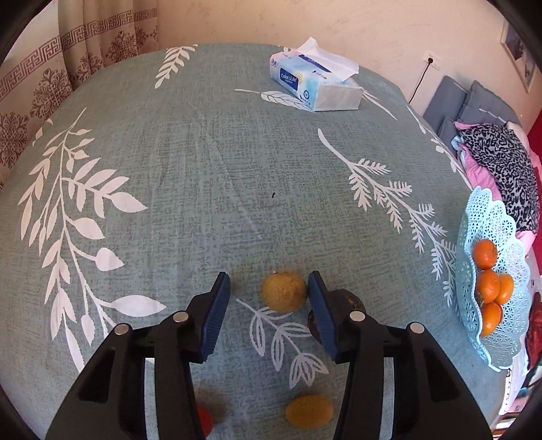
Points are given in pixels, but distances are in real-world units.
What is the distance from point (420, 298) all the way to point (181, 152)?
25.5 centimetres

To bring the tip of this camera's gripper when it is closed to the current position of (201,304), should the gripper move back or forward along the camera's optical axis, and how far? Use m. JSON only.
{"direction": "back", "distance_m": 0.044}

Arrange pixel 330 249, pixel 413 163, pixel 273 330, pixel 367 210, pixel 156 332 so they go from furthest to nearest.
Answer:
pixel 413 163
pixel 367 210
pixel 330 249
pixel 273 330
pixel 156 332

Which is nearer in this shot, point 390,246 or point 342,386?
point 342,386

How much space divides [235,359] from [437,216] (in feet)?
0.837

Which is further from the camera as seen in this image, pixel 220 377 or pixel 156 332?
pixel 220 377

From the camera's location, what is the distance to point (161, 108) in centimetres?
20.7

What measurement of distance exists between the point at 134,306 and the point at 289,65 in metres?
0.327

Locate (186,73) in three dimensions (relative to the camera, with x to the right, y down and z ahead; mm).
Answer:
(-134, -245, 255)

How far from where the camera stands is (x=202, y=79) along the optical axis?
0.812 ft

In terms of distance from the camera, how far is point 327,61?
0.223 meters

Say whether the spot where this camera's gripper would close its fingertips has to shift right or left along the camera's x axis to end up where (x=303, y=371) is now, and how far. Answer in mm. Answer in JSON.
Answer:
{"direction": "right", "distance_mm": 22}

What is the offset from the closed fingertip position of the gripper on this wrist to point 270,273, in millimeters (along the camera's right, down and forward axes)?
(1, -1, 6)

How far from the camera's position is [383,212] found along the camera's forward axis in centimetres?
17.6

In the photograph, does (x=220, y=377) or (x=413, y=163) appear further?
(x=413, y=163)

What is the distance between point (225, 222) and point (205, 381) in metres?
0.112

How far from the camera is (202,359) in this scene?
0.063 meters

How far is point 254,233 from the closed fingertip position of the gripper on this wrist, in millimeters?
35

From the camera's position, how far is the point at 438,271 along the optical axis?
155 mm

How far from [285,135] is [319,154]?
0.042 metres

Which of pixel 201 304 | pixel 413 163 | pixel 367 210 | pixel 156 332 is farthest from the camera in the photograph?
pixel 413 163

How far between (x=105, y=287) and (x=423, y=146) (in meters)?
0.438

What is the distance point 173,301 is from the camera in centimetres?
11.7

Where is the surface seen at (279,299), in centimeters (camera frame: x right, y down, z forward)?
(0.6, 4.2, 11.1)

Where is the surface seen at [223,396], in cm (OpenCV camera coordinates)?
(-2.8, 10.5, 9.2)

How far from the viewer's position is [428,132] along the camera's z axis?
294 millimetres

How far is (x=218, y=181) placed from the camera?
0.546 feet
